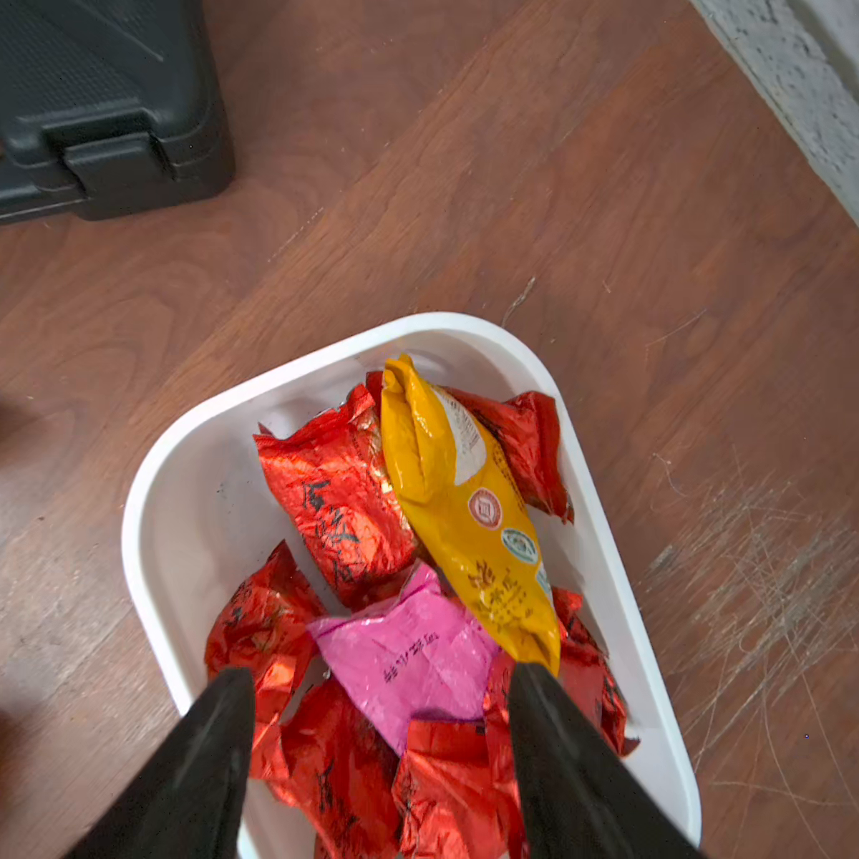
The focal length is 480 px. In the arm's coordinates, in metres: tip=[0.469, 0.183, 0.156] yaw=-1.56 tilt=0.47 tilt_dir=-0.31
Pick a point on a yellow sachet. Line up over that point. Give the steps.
Yellow sachet: at (470, 513)
Where the gripper would land: (348, 549)
Offset right in the picture ≈ 0.041 m
Offset up in the picture ≈ 0.019 m
Picture right, in the arm's axes = (cos(yaw), sin(yaw)) = (cos(-1.56), sin(-1.56)) = (0.011, -1.000)
Picture up, in the arm's axes = (-sin(yaw), cos(yaw)) = (1.000, 0.011)
Move = offset right × picture right + offset up × picture up = 0.041 × (0.011, -1.000) + 0.019 × (1.000, 0.011) = (0.019, -0.041) m
Target = tip + move = (0.469, 0.183) + (0.019, -0.041) = (0.488, 0.142) m
Length of the move = √(0.019² + (-0.041)²) = 0.045 m
Already lined up (within 0.02 m)? 0.045 ≥ 0.02, so no
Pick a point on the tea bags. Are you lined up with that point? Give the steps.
Tea bags: at (338, 492)
Where the gripper would land: (348, 549)
Offset right in the picture ≈ -0.004 m
Offset up in the picture ≈ 0.022 m
Picture right, in the arm's axes = (cos(yaw), sin(yaw)) = (cos(-1.56), sin(-1.56)) = (0.011, -1.000)
Picture up, in the arm's axes = (-sin(yaw), cos(yaw)) = (1.000, 0.011)
Move = offset right × picture right + offset up × picture up = -0.004 × (0.011, -1.000) + 0.022 × (1.000, 0.011) = (0.022, 0.004) m
Target = tip + move = (0.469, 0.183) + (0.022, 0.004) = (0.491, 0.187) m
Length of the move = √(0.022² + 0.004²) = 0.022 m
Lined up (within 0.02 m)? 0.022 ≥ 0.02, so no
